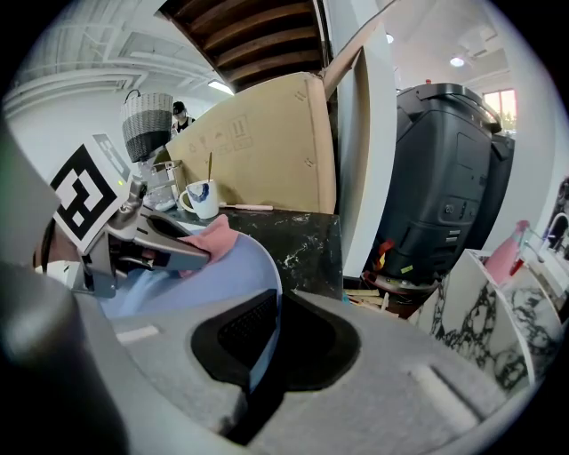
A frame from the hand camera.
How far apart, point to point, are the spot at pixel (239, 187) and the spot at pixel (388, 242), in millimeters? 698 mm.
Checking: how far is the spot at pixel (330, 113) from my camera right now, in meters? 1.516 m.
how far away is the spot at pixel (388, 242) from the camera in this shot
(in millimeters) 564 mm.
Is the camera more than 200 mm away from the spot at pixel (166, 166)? Yep.
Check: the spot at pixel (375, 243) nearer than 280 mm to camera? Nope.
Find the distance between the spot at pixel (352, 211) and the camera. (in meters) 0.608 m.
